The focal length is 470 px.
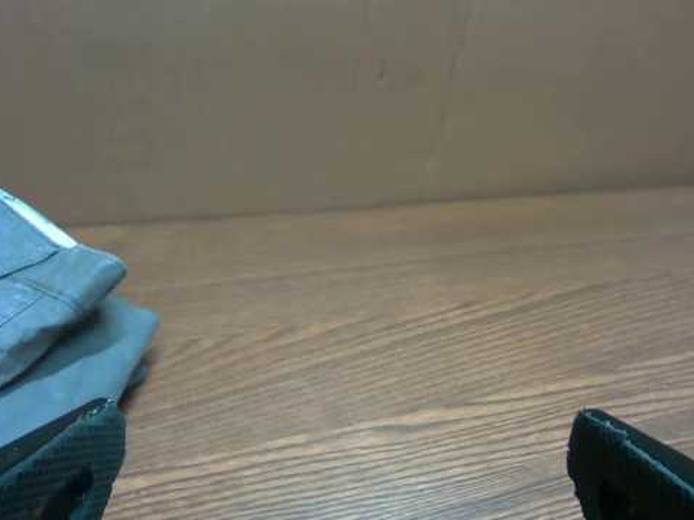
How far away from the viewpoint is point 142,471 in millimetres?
281

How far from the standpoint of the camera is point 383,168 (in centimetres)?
64.8

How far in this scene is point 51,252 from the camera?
0.993ft

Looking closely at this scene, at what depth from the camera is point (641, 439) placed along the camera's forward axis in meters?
0.076

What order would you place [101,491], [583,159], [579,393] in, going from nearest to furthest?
[101,491] < [579,393] < [583,159]

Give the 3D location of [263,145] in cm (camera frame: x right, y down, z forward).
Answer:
(-10.2, -14.1, 57.8)

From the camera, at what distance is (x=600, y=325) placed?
1.457ft

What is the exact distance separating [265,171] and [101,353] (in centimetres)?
34.9

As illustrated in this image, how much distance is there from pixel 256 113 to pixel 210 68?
2.75 inches

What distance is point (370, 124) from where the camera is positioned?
60.7 cm

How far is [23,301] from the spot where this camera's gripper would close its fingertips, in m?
0.245

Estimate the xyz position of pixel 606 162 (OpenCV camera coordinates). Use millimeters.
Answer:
(440, -166, 789)

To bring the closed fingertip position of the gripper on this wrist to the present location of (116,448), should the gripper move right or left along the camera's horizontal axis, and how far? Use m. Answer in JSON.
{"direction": "left", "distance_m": 0.046}

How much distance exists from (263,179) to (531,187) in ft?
1.423

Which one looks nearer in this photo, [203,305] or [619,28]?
[203,305]

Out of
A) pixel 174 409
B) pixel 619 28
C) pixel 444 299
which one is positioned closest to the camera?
pixel 174 409

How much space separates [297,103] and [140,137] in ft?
0.602

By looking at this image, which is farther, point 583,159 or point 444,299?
point 583,159

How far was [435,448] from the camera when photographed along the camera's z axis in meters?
0.308

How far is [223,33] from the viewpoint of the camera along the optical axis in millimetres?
500

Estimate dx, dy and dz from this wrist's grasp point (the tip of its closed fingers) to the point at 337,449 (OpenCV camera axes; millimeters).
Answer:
(-6, 89, 209)

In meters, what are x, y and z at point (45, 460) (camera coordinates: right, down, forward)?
(-0.047, 0.031, 0.072)

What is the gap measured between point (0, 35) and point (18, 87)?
0.048 m

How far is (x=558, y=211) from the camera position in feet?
2.295

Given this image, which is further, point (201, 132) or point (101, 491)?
point (201, 132)

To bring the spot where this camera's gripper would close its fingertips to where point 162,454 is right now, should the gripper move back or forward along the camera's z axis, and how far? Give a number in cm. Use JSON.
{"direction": "forward", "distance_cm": 19.7}

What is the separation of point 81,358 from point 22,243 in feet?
0.291
